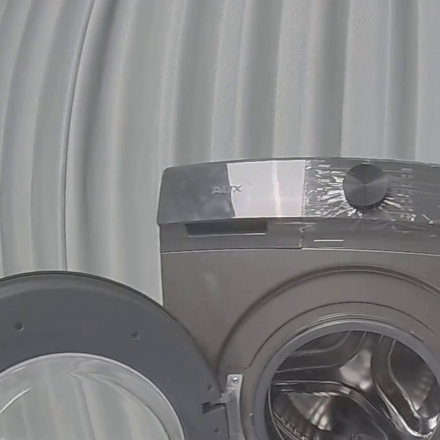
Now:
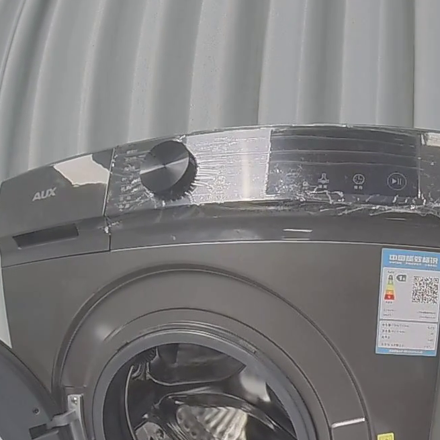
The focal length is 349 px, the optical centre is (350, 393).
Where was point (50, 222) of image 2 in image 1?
[235, 215]
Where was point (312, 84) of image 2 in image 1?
[396, 107]
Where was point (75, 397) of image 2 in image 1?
[235, 377]
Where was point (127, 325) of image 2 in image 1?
[305, 313]
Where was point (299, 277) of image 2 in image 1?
out of view
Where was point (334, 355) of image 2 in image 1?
out of view
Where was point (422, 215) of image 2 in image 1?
out of view
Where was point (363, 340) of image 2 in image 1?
out of view
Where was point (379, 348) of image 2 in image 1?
out of view
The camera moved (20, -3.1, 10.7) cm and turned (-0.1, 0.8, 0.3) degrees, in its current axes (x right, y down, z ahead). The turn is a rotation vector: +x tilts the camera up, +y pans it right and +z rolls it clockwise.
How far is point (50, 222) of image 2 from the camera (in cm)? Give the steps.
Match in image 1: (235, 215)
Lens distortion: too large to triangulate
Estimated depth ≈ 31.1 cm
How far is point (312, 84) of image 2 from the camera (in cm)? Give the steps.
Match in image 1: (396, 107)
Lens distortion: too large to triangulate
Estimated depth ≈ 67.3 cm
